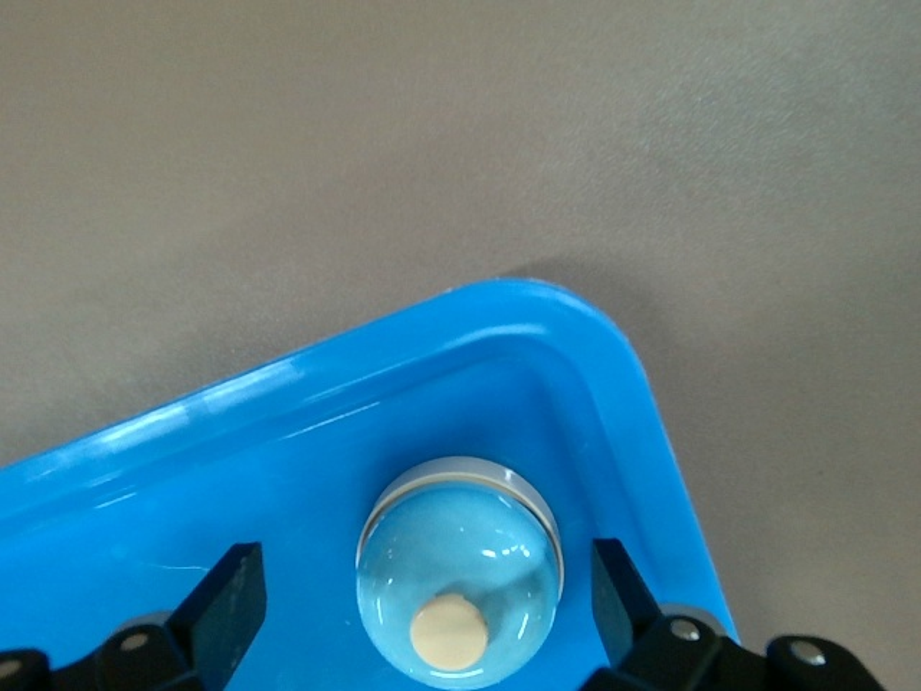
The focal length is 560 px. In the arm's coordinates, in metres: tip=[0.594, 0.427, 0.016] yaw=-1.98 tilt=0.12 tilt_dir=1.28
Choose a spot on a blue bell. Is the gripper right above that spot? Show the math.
Blue bell: at (458, 580)
Going straight down, the gripper lands at: (427, 550)
Error right in the picture ≈ 0.011 m
Error up in the picture ≈ 0.002 m
Picture right, in the arm's axes = (cos(yaw), sin(yaw)) = (cos(-1.98), sin(-1.98)) = (-0.398, -0.917)
Picture up, in the arm's axes = (-sin(yaw), cos(yaw)) = (0.917, -0.398)
Move = error right * picture right + error up * picture up = 0.011 * (-0.398, -0.917) + 0.002 * (0.917, -0.398) = (-0.003, -0.011) m
Goal = tip + move = (0.594, 0.427) + (-0.003, -0.011) = (0.591, 0.416) m
Length of the move = sqrt((-0.003)^2 + (-0.011)^2) = 0.011 m
Lined up (within 0.02 m)? 0.011 < 0.02, so yes
